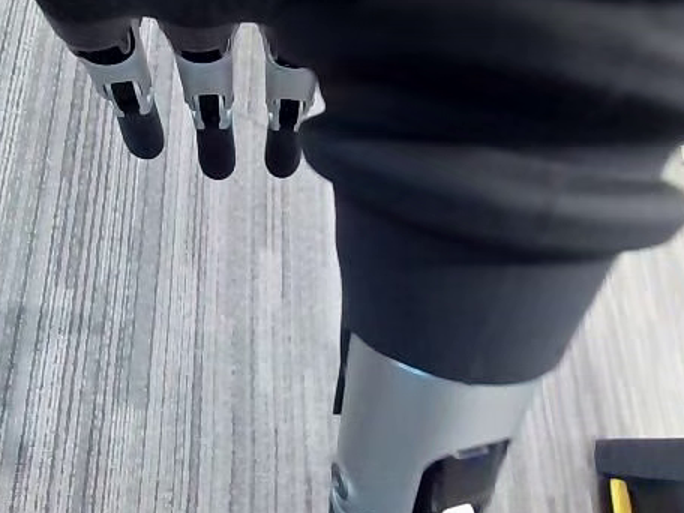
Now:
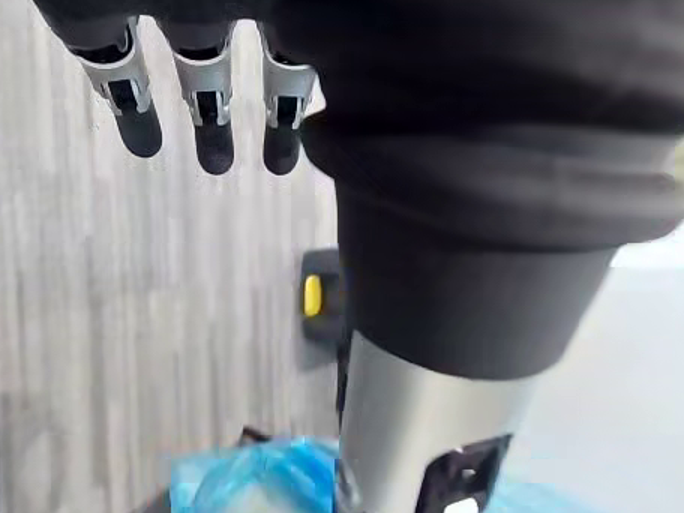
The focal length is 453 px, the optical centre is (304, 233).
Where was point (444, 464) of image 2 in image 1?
on the gripper
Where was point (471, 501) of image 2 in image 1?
on the gripper
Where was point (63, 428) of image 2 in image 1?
out of view
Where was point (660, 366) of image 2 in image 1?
out of view
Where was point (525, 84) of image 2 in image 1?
on the gripper
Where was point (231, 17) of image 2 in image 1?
on the gripper
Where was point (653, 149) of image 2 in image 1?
on the gripper
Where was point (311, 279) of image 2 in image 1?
[611, 495]
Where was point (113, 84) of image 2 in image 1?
on the gripper
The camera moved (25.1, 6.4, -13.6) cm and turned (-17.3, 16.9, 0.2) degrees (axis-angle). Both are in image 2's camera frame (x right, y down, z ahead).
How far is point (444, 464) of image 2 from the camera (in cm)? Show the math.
Match in image 1: it moves with the camera, so can't triangulate
Estimated depth ≈ 6.2 cm
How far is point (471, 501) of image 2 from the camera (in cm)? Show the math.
Match in image 1: it moves with the camera, so can't triangulate
Estimated depth ≈ 6.8 cm
